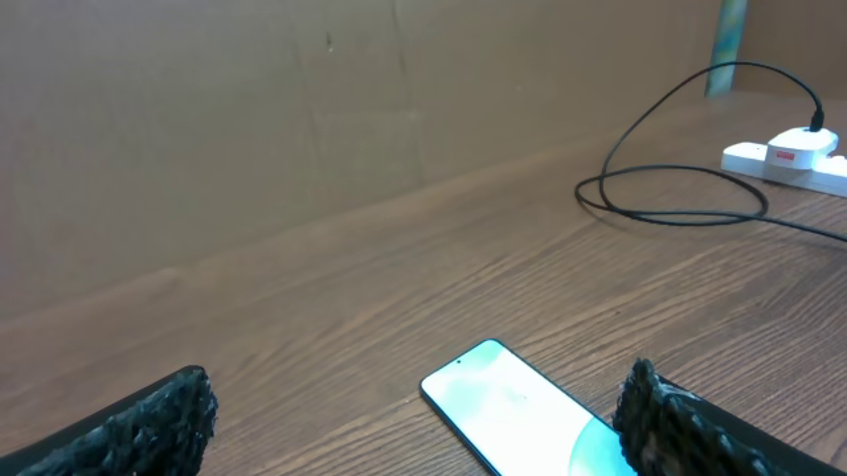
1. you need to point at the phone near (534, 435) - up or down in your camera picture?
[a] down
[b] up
[a]
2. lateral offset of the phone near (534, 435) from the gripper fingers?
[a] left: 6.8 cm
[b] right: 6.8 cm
[b]
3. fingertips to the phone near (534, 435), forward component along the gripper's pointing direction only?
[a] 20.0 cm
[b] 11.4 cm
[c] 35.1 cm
[b]
